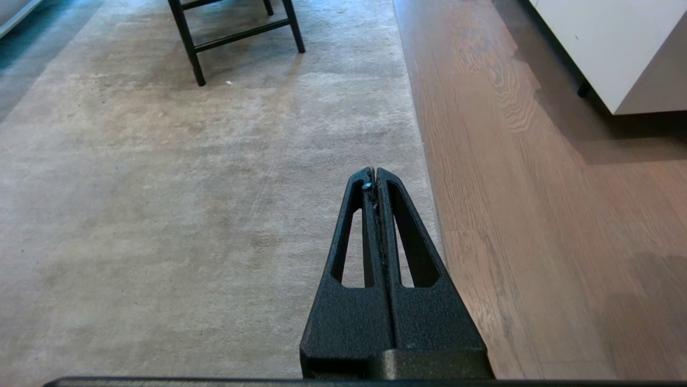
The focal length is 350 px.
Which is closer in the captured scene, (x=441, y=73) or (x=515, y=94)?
(x=515, y=94)

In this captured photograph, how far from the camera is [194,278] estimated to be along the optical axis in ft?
2.66

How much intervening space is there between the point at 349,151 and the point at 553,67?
82.6 cm

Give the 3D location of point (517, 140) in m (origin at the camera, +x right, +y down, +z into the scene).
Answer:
(0.522, -0.178, 1.004)

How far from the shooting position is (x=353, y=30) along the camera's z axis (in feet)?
4.65

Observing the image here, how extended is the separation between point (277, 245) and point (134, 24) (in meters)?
1.40

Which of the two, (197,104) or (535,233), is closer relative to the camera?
(535,233)

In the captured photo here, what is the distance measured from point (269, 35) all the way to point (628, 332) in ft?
4.93

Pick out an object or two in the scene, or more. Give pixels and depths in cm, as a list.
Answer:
- brown plank floor (536,215): 85.3 cm

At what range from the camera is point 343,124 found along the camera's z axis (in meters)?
1.09

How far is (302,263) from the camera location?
2.672 ft

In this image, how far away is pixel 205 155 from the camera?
104.8 cm

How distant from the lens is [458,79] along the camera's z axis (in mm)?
1191

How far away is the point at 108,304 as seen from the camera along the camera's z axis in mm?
789

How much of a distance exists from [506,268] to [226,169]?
790 millimetres

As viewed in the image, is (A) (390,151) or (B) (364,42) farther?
(B) (364,42)

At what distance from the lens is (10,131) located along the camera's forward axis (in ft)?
3.87

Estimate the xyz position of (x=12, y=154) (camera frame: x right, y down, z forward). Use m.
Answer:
(-1.067, -0.152, 1.111)
